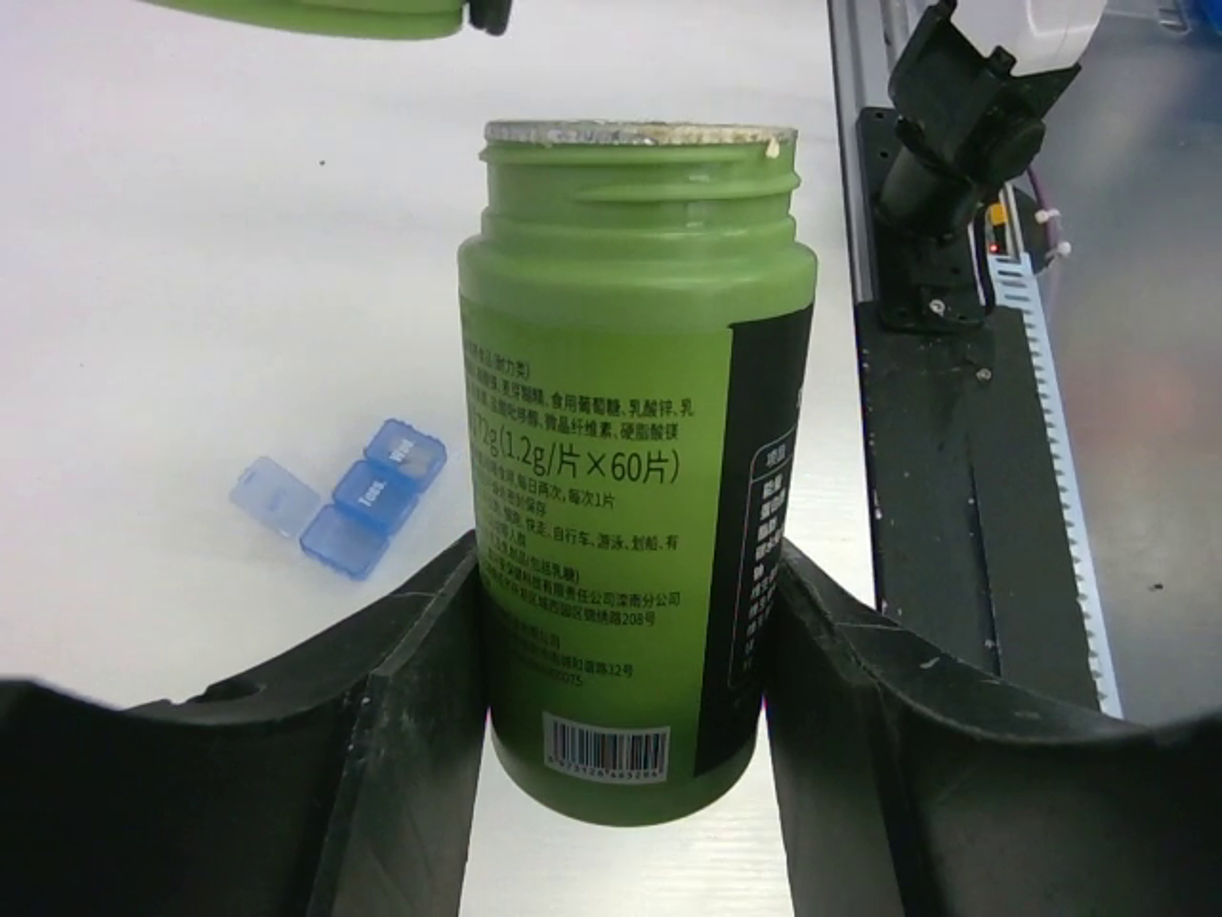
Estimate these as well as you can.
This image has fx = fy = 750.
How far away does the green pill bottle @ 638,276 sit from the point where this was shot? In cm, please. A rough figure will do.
approx. 8 cm
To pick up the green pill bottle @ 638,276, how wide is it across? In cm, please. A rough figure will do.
approx. 4 cm
